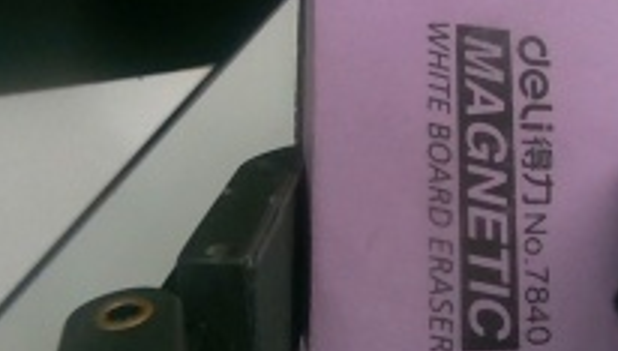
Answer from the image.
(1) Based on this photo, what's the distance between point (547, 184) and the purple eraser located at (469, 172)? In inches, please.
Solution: 0.4 in
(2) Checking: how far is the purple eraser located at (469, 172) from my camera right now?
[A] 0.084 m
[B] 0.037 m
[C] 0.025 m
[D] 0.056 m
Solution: A
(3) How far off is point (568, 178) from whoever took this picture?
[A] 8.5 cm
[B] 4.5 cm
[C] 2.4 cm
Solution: A
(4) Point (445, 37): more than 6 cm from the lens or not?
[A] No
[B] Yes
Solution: B
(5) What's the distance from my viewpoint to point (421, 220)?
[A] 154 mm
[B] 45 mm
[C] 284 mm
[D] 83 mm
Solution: D
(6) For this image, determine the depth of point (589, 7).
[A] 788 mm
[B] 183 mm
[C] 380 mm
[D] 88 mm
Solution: D
